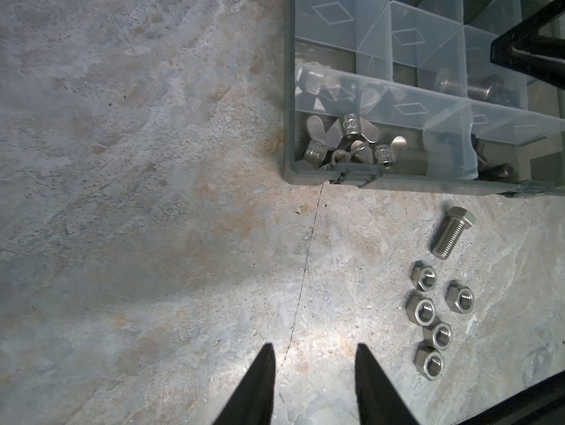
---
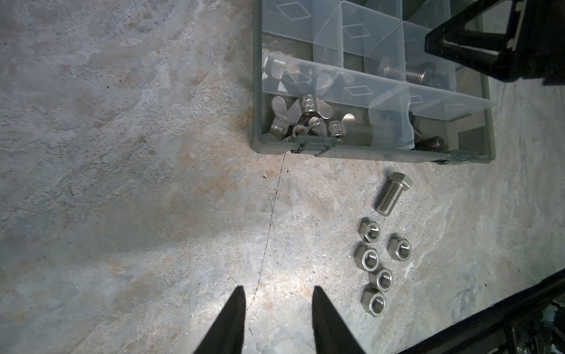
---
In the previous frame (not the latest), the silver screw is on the right.
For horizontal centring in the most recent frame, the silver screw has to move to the left.
